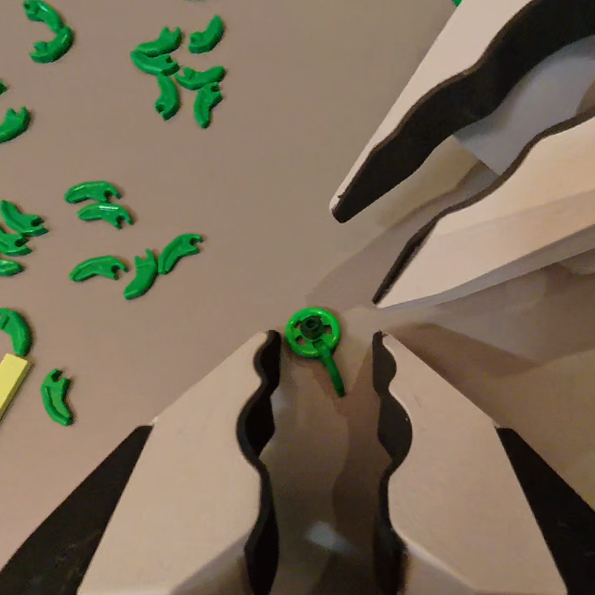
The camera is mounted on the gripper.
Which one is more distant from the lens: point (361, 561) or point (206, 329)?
point (206, 329)
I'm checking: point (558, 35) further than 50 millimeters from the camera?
yes
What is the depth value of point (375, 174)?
129 millimeters
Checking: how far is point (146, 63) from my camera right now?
201 millimeters
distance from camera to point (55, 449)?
143 millimeters
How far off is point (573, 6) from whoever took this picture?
111 millimeters
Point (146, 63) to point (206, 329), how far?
112 millimeters
